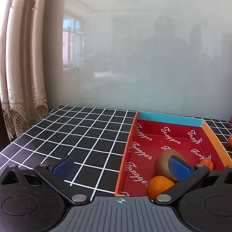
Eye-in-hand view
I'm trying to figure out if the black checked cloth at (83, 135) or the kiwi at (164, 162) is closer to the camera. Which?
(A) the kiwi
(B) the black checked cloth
(A) the kiwi

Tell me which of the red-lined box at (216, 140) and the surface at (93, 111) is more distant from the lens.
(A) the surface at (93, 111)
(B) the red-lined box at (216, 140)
(A) the surface at (93, 111)

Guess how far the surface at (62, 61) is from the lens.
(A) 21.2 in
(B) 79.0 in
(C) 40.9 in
(A) 21.2 in

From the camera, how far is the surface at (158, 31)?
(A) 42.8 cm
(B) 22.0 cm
(A) 42.8 cm

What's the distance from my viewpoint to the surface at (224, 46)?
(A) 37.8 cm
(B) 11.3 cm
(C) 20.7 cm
(A) 37.8 cm

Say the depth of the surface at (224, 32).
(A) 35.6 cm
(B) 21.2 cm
(A) 35.6 cm

